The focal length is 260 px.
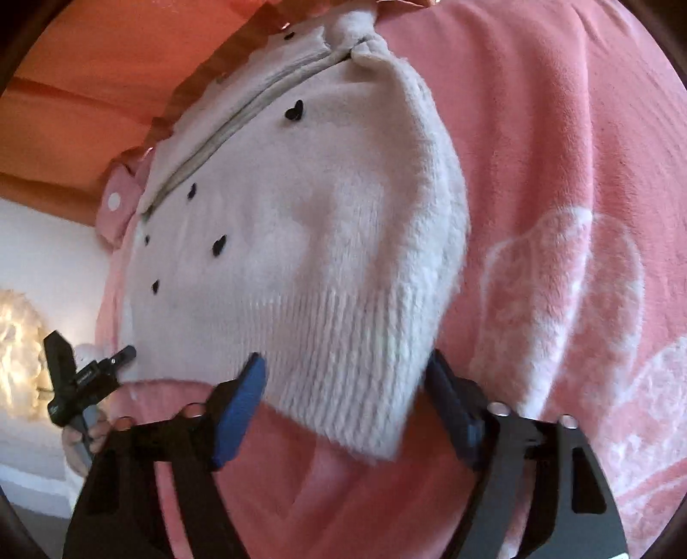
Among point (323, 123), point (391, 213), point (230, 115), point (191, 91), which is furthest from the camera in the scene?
point (191, 91)

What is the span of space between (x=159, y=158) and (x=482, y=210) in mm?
510

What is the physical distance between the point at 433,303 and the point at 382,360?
0.031m

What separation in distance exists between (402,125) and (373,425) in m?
0.149

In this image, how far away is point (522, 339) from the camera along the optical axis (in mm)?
85

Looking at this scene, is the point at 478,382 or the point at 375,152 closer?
the point at 478,382

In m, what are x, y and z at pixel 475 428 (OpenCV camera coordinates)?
(0.041, 0.043, 0.067)

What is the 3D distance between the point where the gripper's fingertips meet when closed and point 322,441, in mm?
57

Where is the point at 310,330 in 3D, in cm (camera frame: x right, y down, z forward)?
(-1.6, 2.0, 13.2)

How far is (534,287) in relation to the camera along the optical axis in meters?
0.085

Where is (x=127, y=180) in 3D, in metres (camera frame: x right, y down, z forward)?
(-0.514, -0.260, 0.440)

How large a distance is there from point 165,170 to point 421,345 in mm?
422

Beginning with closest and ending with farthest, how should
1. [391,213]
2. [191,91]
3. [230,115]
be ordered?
1. [391,213]
2. [230,115]
3. [191,91]

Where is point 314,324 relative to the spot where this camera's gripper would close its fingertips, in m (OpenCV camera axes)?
(-0.015, -0.020, 0.001)

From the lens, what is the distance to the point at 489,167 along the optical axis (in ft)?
0.357

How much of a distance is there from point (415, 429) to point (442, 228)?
0.308 feet

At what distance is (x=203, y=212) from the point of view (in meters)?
0.243

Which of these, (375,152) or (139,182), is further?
(139,182)

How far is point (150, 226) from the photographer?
35.3 cm

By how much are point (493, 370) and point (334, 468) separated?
10.6 centimetres

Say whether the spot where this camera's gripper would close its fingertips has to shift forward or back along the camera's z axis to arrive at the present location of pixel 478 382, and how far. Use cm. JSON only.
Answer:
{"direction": "back", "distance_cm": 3.3}

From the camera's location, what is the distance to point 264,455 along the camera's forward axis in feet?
0.537

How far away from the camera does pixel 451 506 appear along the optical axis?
3.50 inches

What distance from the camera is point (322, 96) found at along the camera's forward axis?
0.165m

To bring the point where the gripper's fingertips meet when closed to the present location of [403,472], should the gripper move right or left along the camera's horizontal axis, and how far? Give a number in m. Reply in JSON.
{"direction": "right", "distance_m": 0.030}

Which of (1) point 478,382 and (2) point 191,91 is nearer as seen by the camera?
(1) point 478,382

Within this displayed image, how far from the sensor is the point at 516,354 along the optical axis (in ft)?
0.279
